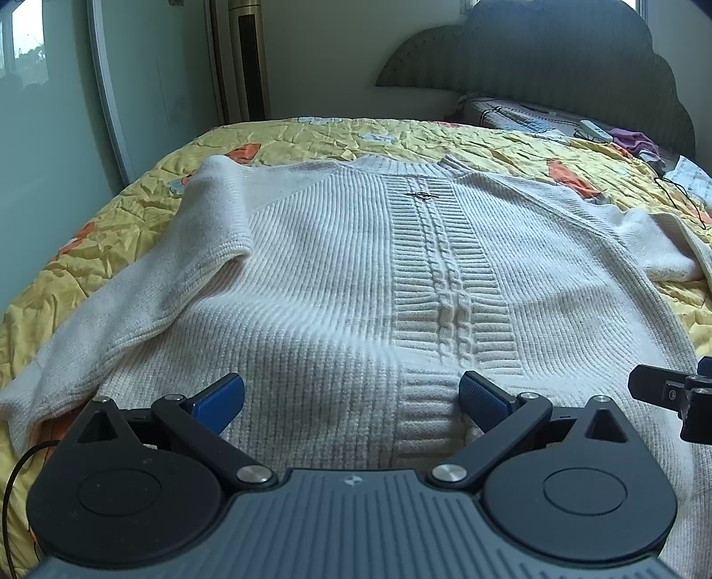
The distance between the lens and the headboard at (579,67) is 108.0 cm.
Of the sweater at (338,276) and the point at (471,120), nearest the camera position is the sweater at (338,276).
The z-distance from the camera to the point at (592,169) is 54.5 cm.
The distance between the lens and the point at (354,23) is 111.4 cm.
